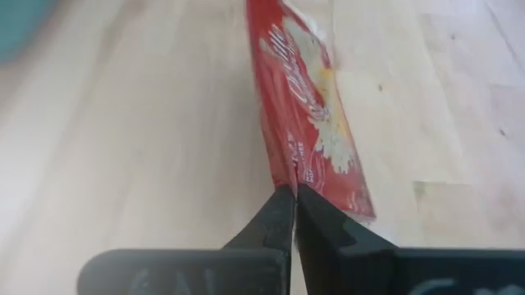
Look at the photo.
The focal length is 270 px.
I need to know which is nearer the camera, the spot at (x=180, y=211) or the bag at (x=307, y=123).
the bag at (x=307, y=123)

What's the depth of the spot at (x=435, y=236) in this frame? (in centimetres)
16.0 cm

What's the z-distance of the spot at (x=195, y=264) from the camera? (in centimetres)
3.5 cm

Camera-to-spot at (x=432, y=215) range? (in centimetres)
16.7 cm

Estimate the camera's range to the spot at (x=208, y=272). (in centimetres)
3.5 cm

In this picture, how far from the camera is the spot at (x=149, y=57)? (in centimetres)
20.0 cm

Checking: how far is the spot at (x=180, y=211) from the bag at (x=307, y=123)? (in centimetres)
8.6 cm

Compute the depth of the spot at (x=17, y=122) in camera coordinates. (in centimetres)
16.2 cm

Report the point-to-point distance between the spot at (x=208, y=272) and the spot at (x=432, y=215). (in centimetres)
17.6 cm

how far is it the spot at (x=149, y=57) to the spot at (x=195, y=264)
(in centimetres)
20.1 cm

